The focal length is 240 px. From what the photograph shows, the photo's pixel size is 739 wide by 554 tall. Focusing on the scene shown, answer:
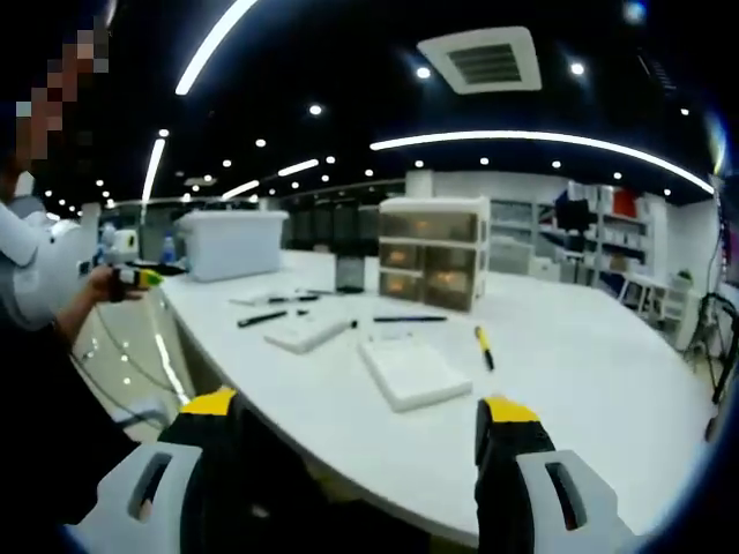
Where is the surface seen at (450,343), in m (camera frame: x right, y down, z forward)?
(0.132, 0.086, 0.343)

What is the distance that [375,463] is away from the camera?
0.14 metres

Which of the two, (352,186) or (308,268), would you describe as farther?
(352,186)

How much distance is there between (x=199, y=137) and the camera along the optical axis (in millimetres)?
3164

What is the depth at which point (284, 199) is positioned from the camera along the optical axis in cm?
601.0

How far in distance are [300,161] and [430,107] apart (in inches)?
129.99

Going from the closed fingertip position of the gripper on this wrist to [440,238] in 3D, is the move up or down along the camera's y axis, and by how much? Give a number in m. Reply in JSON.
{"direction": "up", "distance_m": 0.149}

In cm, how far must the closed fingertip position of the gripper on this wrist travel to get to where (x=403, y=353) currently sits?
16.4

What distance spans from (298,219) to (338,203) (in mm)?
1212

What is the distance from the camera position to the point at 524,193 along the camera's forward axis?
4.07 m

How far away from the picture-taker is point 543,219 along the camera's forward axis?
12.445ft

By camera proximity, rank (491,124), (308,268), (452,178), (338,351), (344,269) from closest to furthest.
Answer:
(338,351) < (344,269) < (308,268) < (491,124) < (452,178)

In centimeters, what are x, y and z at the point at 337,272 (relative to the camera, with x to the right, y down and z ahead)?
(-6.3, -3.3, 62.6)

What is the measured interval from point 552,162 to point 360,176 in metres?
4.41

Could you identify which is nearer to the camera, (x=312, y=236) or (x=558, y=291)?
(x=558, y=291)

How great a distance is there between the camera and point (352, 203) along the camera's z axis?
558.6 centimetres

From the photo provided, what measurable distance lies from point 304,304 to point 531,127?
4078 mm

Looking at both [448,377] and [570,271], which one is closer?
[448,377]

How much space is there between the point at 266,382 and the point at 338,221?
5.74 m

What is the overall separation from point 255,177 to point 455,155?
478.9 cm

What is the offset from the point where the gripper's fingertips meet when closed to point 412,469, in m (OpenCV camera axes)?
(0.025, 0.076, 0.009)

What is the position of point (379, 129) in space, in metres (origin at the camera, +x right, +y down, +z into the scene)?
(0.296, -2.716, 3.645)

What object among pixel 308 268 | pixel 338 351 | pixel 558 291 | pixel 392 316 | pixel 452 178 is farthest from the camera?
pixel 452 178

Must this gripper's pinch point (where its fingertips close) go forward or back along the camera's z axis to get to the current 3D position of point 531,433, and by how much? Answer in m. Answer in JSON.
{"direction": "back", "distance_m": 0.066}

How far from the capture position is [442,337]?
1.200 ft

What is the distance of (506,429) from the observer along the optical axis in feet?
0.23

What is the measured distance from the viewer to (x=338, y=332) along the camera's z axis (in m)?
0.38
